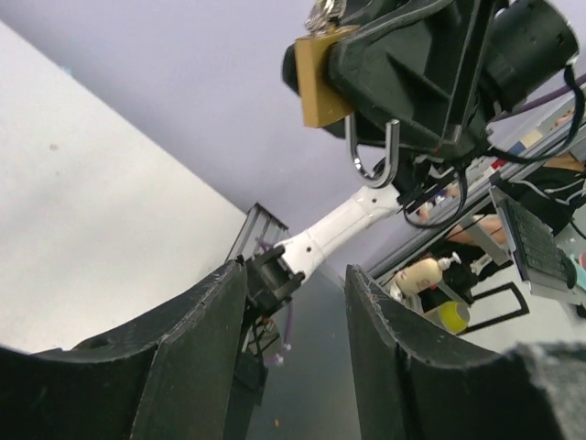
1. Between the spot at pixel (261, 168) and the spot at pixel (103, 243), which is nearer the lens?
the spot at pixel (103, 243)
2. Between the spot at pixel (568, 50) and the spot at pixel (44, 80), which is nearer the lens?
the spot at pixel (568, 50)
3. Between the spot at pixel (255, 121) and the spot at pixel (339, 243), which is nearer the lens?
the spot at pixel (339, 243)
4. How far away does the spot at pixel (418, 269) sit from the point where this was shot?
approximately 45.0 inches
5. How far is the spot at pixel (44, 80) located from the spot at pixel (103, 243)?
approximately 13.1 inches
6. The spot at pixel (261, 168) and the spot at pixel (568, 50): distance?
approximately 24.9 inches
